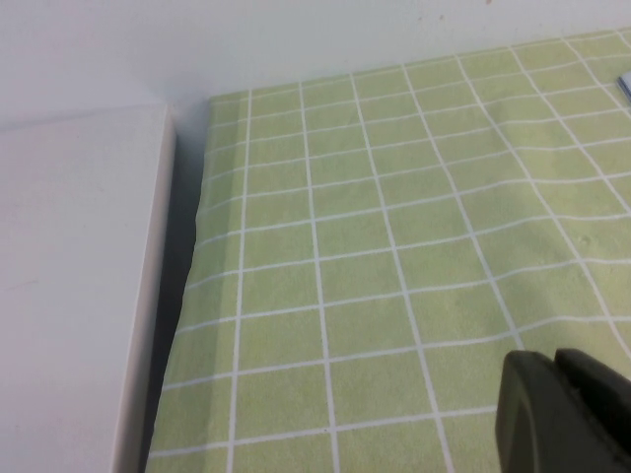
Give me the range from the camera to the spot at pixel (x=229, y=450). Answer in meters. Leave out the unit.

0.275

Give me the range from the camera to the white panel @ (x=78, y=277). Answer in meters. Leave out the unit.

0.389

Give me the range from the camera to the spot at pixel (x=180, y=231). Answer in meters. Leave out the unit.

0.529

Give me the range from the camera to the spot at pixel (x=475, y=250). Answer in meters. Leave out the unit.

0.352

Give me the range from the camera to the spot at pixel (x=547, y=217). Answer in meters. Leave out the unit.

0.365

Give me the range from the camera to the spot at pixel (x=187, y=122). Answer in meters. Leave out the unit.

0.580

